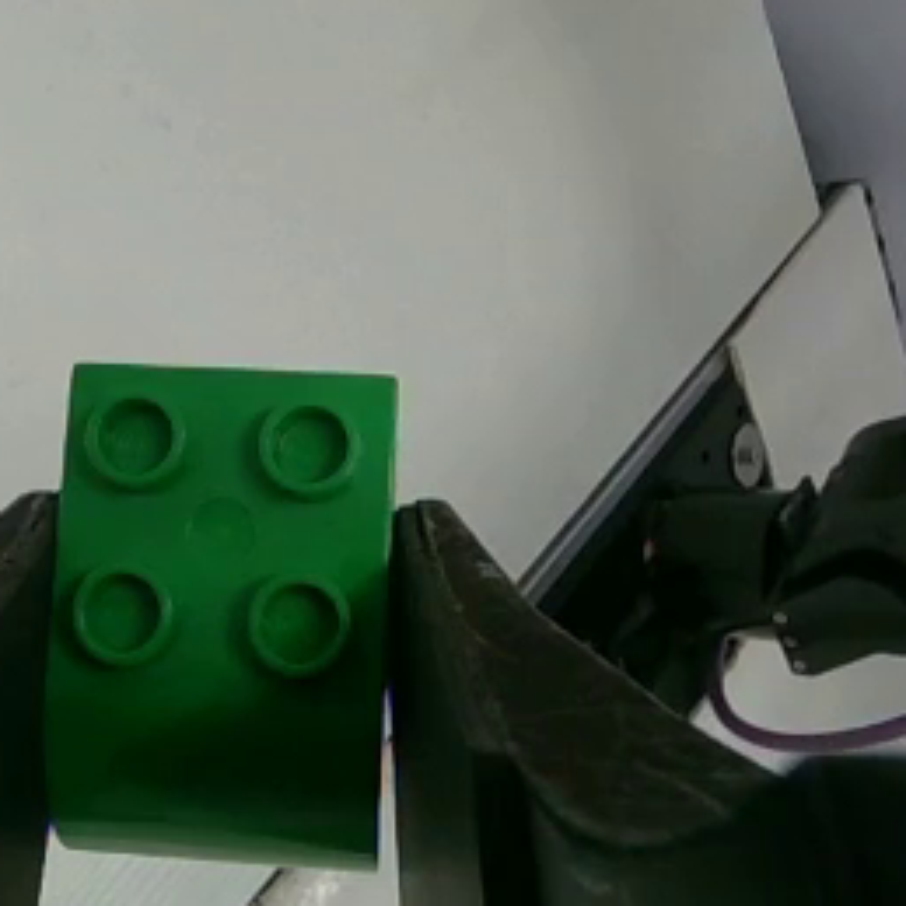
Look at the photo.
How wide does the green lego near (x=225, y=498) measure? Answer in cm. Answer: 3.1 cm
How much does the green lego near (x=225, y=498) measure along its longest side? Answer in cm. Answer: 4.6 cm
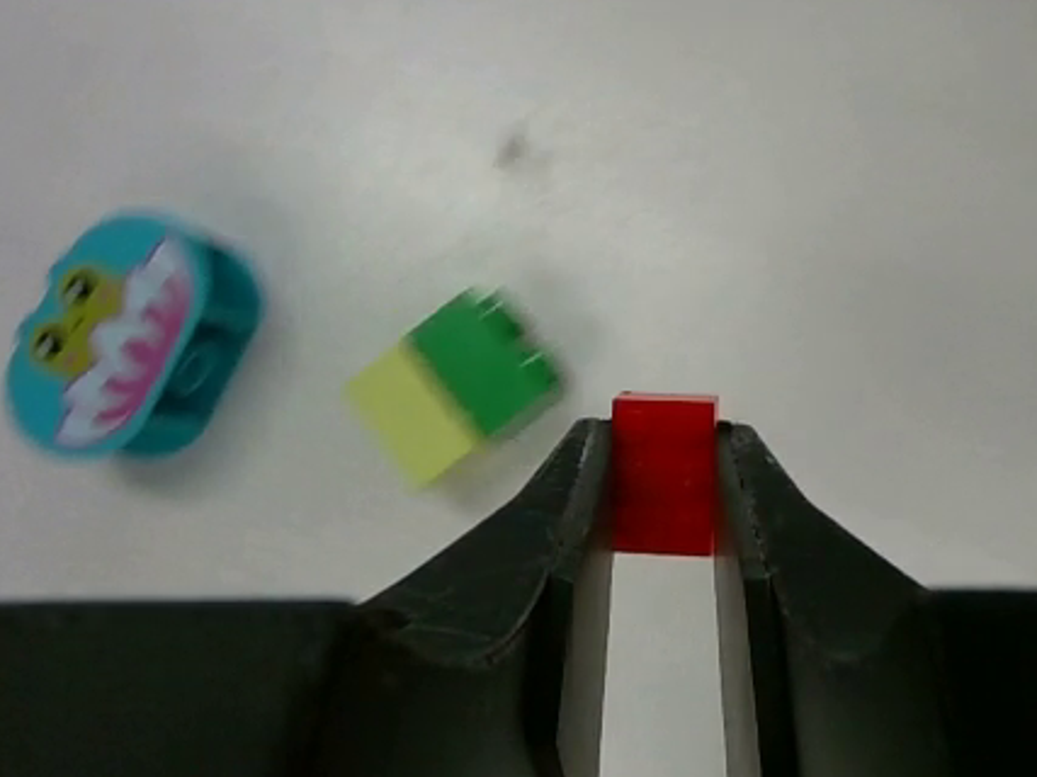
How wide does the pale yellow-green brick near (x=397, y=396) measure? Answer in cm. Answer: 1.8 cm
How much does the dark green brick near (x=494, y=372) measure along its longest side? Answer in cm. Answer: 3.2 cm
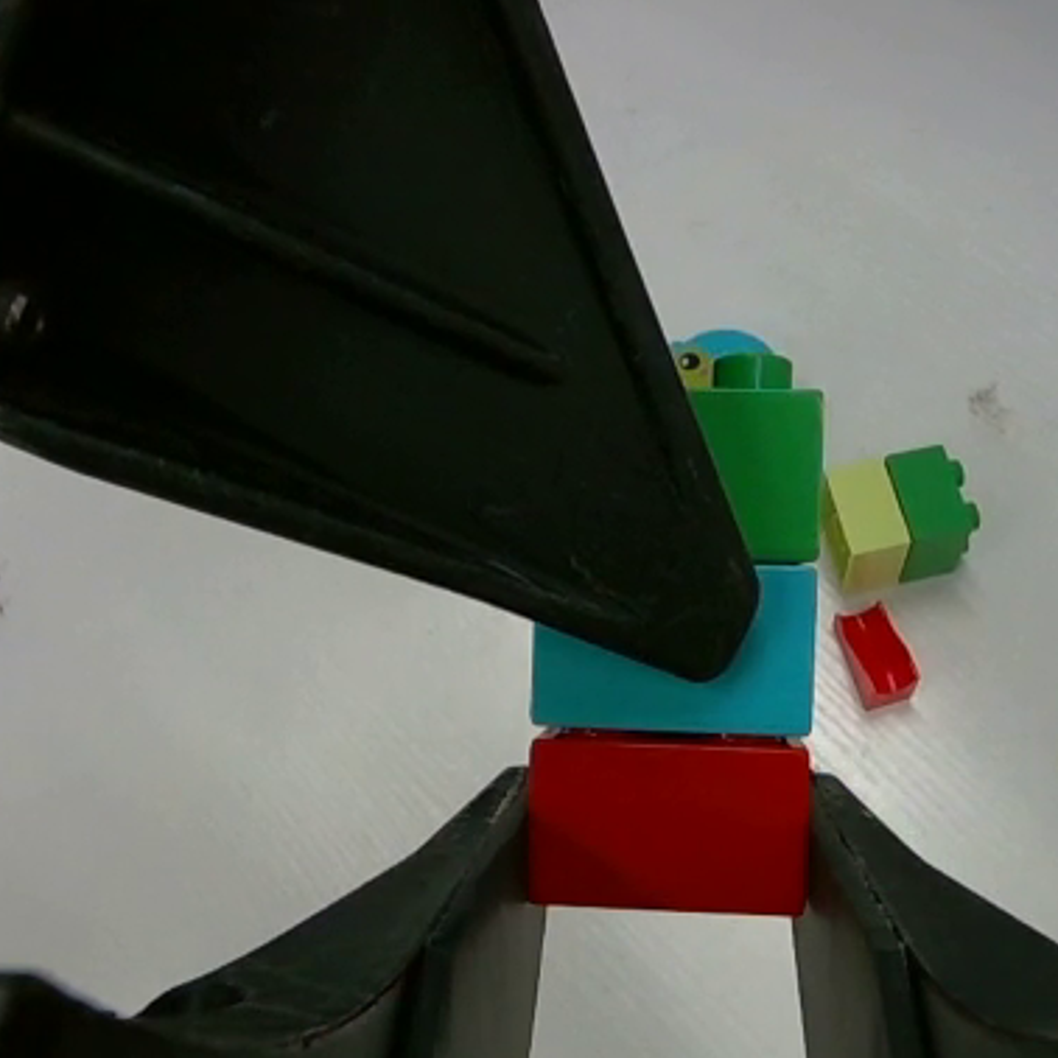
How wide does the red lego near (x=647, y=824) measure? Answer in cm. Answer: 1.9 cm
How much does the red lego near (x=647, y=824) measure along its longest side? Answer in cm. Answer: 3.1 cm
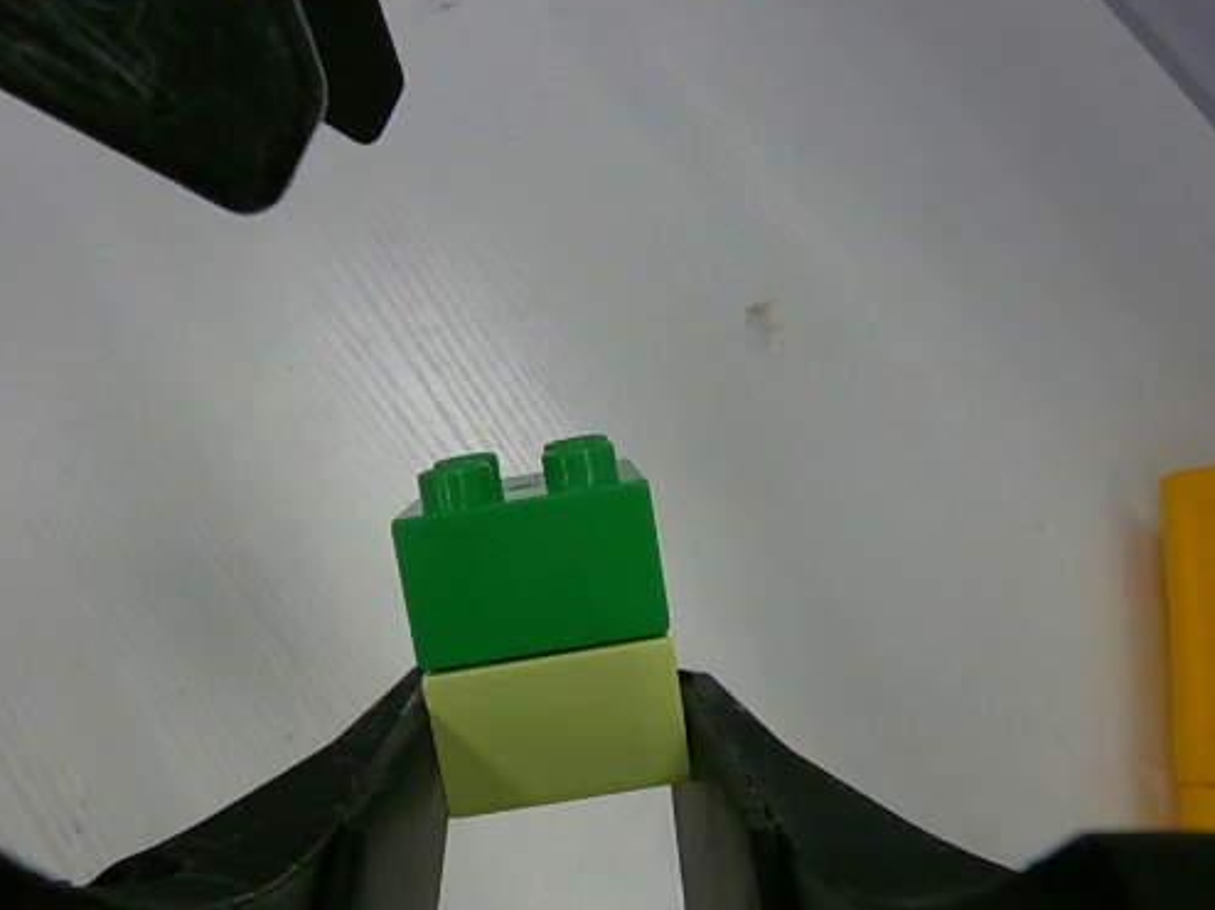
How much does the pale yellow-green lego measure along its longest side? Answer in cm. Answer: 3.1 cm
